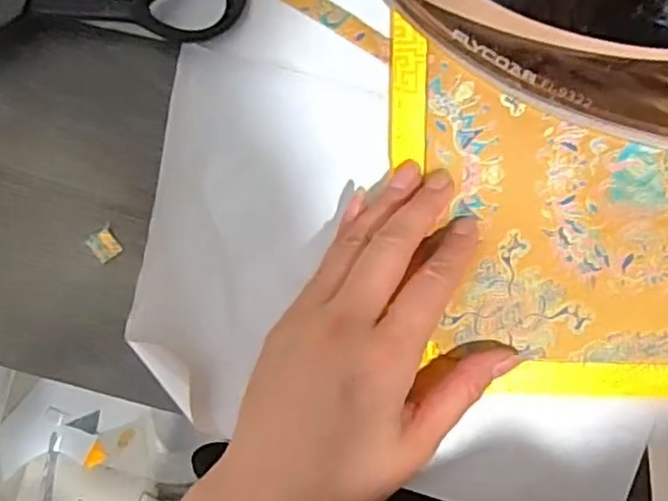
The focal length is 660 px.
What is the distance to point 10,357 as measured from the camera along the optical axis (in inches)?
12.75

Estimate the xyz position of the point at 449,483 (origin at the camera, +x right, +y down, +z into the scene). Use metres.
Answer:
(0.055, 0.111, 0.302)

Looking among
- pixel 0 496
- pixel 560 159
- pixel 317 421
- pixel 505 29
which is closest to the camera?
pixel 317 421

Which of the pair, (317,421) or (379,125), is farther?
(379,125)

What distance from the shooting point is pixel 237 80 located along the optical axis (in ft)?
1.09

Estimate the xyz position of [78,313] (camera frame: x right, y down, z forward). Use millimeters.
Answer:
(-127, 32, 321)

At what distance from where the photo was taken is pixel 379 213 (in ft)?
0.98

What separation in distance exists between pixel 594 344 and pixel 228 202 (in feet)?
0.61

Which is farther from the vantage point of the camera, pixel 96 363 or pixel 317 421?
pixel 96 363

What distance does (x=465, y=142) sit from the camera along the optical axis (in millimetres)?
318

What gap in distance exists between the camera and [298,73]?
0.33 m

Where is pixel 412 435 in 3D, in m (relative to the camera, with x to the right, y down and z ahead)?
(0.033, 0.078, 0.270)

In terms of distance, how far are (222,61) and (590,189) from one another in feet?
0.61

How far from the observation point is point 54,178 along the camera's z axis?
0.34m

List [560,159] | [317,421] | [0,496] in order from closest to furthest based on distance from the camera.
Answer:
1. [317,421]
2. [560,159]
3. [0,496]

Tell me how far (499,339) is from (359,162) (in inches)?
4.25

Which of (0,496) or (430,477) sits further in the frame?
(0,496)

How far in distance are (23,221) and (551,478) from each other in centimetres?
29.0

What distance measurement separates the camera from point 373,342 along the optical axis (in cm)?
25.2

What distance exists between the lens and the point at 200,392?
0.29 m

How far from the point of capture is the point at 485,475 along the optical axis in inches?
12.01

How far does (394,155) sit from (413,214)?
0.04 metres

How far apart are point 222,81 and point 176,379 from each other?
0.15 meters
